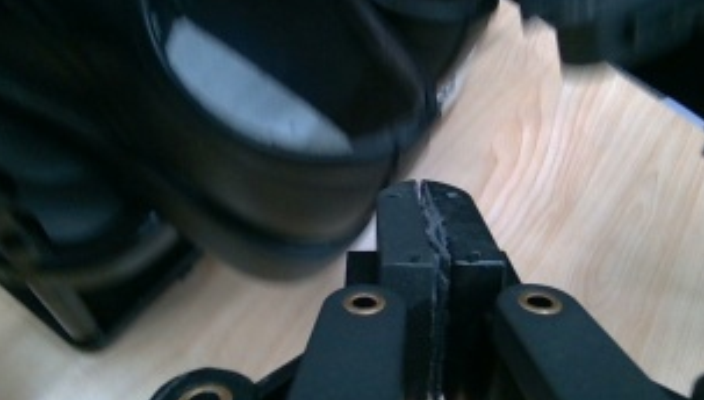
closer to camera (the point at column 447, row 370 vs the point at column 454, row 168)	The point at column 447, row 370.
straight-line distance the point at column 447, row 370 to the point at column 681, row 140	515 mm.
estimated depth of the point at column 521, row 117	452 mm.
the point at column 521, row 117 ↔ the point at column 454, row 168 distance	100 mm.
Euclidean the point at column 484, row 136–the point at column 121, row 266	313 mm.
